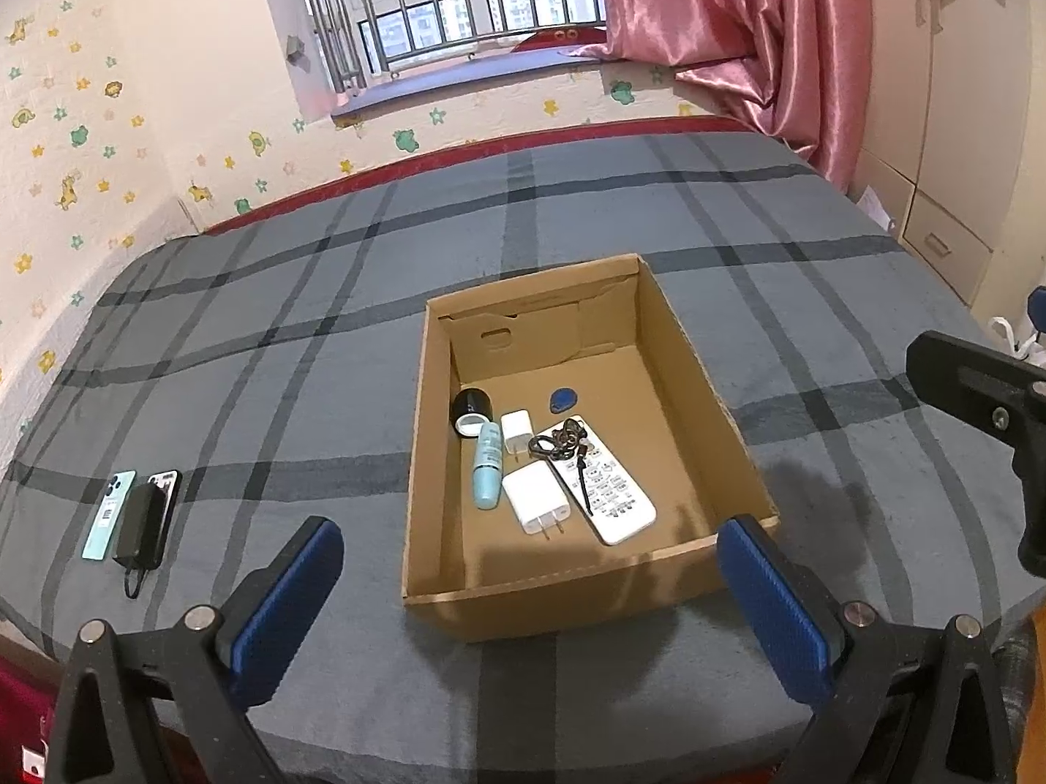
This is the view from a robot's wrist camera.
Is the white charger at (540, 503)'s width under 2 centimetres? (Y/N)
N
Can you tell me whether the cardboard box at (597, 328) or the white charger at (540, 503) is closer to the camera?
white charger
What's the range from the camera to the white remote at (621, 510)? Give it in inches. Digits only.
13.2
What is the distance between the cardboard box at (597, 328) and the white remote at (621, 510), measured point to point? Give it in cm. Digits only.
21.0
